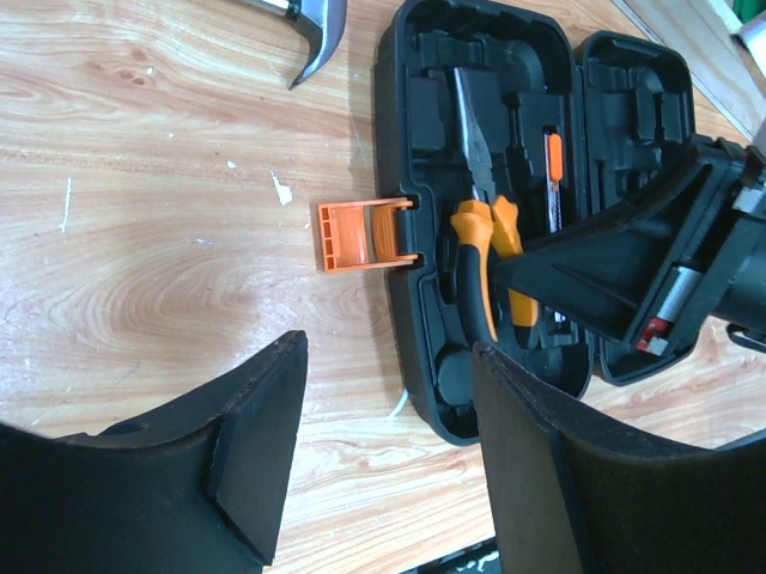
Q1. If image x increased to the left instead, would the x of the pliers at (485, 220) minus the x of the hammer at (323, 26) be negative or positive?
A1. negative

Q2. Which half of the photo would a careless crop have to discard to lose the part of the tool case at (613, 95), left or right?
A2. right

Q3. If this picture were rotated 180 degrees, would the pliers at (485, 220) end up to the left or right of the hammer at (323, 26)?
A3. left

